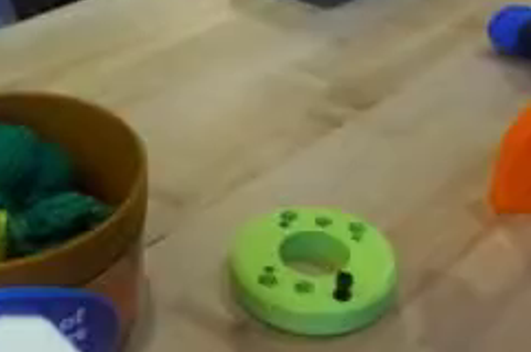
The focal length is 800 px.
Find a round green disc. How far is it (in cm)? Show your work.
Location: (311, 256)
Endpoints: (230, 271), (395, 271)
Span in the image = 395 - 230 = 165 px
Real span ~ 8.5 cm
Depth = focal length * real span / span in the image = 800 * 8.5 / 165 = 41.2 cm
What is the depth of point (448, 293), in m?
0.431
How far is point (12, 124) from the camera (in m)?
0.409
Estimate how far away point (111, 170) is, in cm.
39.4
